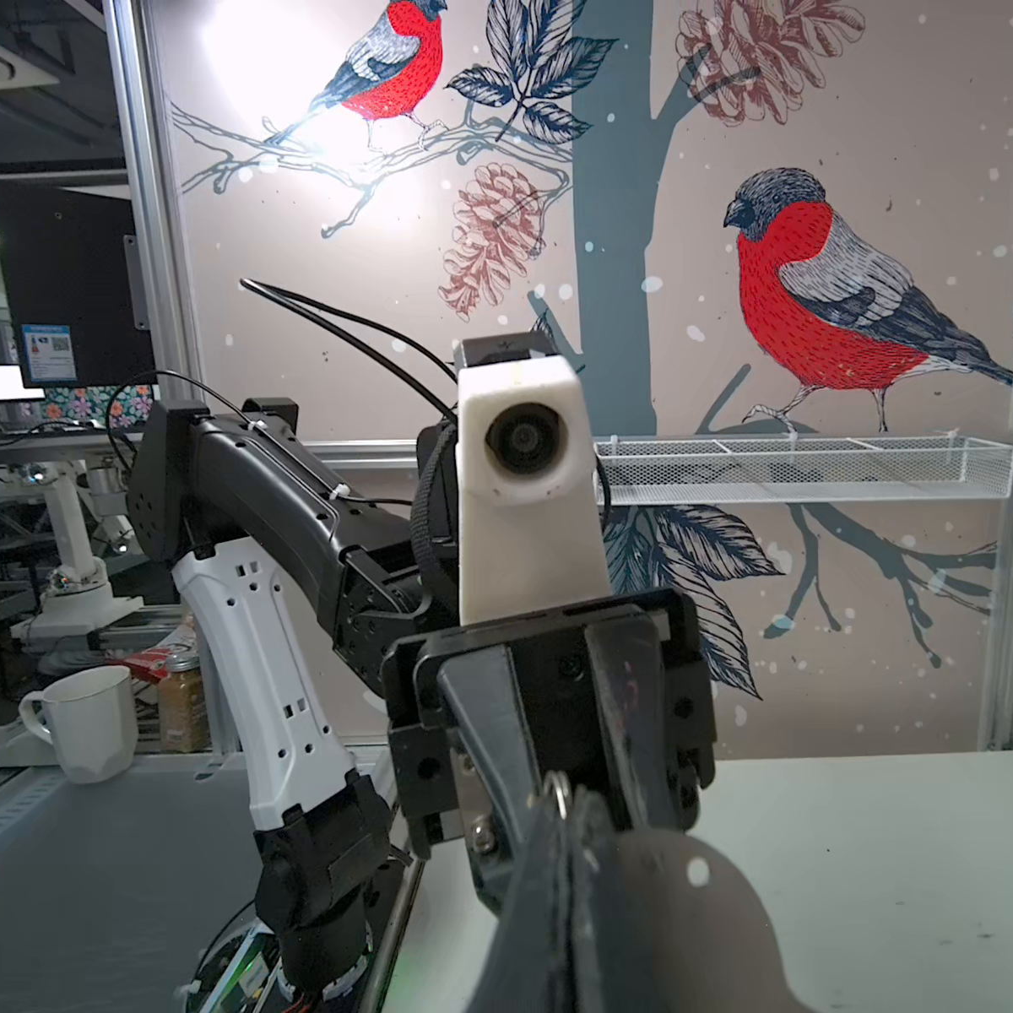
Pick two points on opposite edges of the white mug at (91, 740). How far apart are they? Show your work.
True size ~ 12.3 cm
Edges: (68, 676), (105, 778)
Apparent size = sqrt((105 - 68)**2 + (778 - 676)**2) = 109 px
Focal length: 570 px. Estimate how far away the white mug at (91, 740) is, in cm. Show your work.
Distance from the camera = focal length * true size / apparent size = 570 * 12.3 / 109 = 64.3 cm
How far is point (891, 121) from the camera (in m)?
0.656
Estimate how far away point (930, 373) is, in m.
0.700
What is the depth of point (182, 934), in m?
0.493
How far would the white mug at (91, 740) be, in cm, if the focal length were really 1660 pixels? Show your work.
Distance from the camera = focal length * true size / apparent size = 1660 * 12.3 / 109 = 187.3 cm
